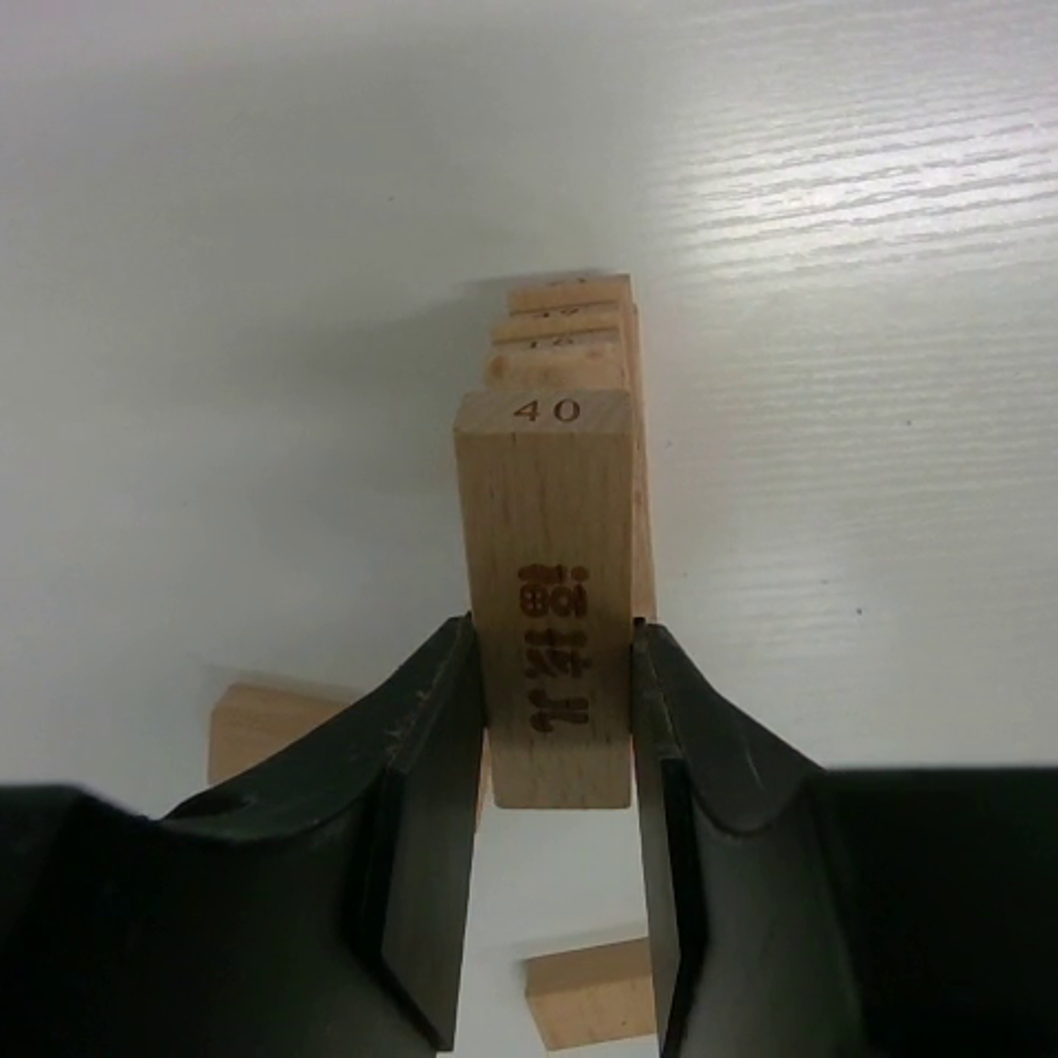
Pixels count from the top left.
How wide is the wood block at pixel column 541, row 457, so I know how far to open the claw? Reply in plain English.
To fit around the wood block at pixel column 541, row 457, the fingers should spread 2.4 cm.
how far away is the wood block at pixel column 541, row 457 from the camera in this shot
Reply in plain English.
Relative to the camera, the wood block at pixel column 541, row 457 sits at a depth of 12.3 cm.
